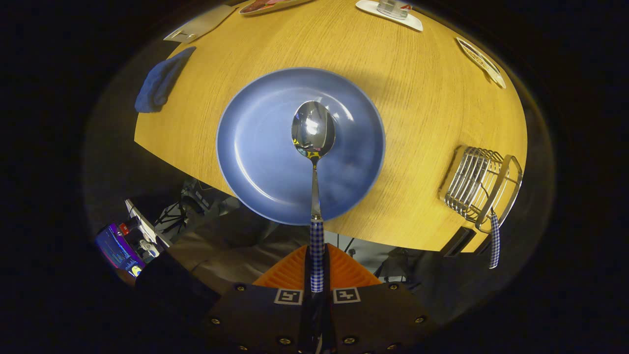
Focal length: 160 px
- Say the depth of the spoon at pixel (x=313, y=132). Answer in inches.
= 5.3
- dist the spoon at pixel (x=313, y=132) to the blue plate at pixel (x=260, y=147) in inches?
= 3.9
- Say which is nearer to the lens: the blue plate at pixel (x=260, y=147) or the point at (x=364, y=232).
= blue plate at pixel (x=260, y=147)
